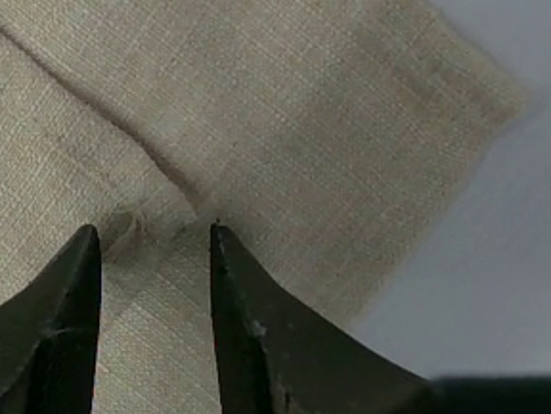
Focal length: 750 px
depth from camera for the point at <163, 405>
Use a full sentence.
From the lens, the point at <163, 405> is about 167 mm away.
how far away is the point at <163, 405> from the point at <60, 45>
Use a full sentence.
Between the point at <60, 45> and the point at <163, 405>, the distance is 81 mm.
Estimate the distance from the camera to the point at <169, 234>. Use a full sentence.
The camera sees the point at <169, 234> at a depth of 153 mm.
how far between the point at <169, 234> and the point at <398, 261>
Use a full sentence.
Going straight from the point at <169, 234> to the point at <398, 261> covers 46 mm.
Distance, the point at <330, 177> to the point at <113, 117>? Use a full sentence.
The straight-line distance between the point at <330, 177> and the point at <113, 117> is 44 mm.
